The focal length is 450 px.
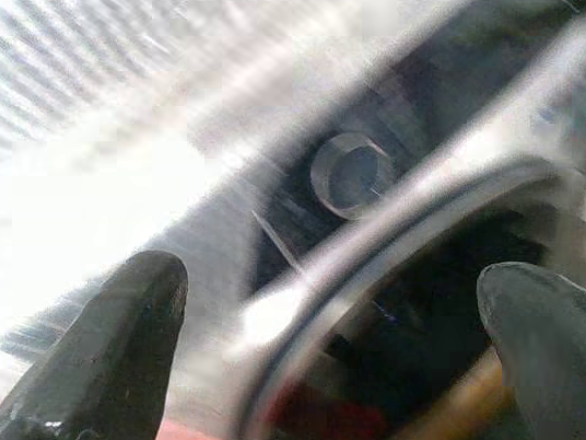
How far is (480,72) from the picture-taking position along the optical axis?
278 mm

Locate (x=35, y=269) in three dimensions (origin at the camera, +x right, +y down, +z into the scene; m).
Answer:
(-0.113, 0.022, 0.192)

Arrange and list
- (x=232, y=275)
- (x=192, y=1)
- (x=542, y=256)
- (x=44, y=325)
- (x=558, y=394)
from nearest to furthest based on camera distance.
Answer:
(x=558, y=394)
(x=192, y=1)
(x=44, y=325)
(x=232, y=275)
(x=542, y=256)

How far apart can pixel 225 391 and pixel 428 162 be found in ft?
0.706

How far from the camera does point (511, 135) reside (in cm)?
32.5

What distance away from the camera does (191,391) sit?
29.6 centimetres

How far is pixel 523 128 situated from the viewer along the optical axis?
1.077 ft

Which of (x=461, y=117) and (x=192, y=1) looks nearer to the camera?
(x=192, y=1)

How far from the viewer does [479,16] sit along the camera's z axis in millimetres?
250

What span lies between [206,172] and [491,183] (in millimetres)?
226

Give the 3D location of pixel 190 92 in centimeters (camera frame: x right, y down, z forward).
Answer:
(-4.3, -5.3, 18.5)

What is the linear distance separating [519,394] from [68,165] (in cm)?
17.2

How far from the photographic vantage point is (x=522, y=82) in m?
0.303

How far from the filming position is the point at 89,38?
15.4cm

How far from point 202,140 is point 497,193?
24.2cm

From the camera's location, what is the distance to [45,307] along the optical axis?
0.202 meters

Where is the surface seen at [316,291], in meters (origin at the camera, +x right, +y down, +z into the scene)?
(0.017, 0.051, 0.317)

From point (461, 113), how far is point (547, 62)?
0.078 metres

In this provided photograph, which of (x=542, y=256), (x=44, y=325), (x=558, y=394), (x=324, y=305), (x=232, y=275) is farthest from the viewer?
(x=542, y=256)

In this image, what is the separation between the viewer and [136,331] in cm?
6.9

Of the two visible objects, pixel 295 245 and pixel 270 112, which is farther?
pixel 295 245

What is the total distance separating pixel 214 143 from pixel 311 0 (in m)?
0.076

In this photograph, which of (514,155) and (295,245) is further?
(514,155)
